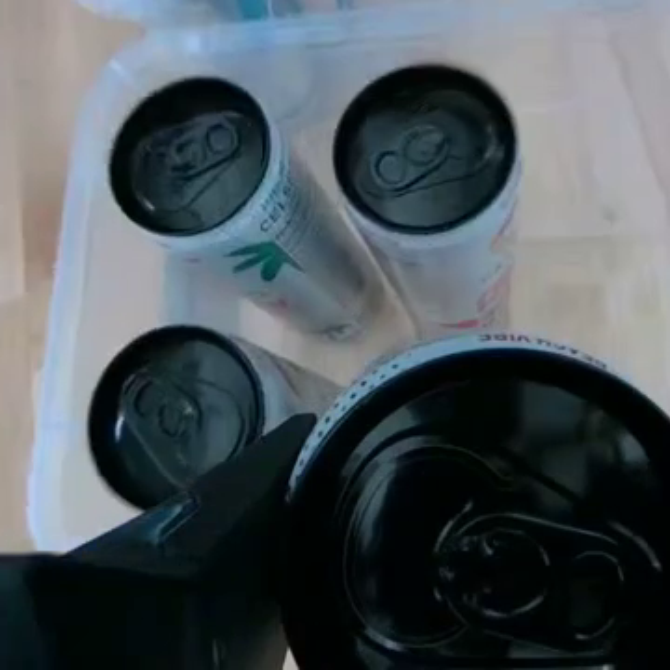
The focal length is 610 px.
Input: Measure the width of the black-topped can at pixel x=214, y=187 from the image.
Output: around 48 millimeters
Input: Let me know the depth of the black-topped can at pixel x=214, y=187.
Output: around 191 millimeters
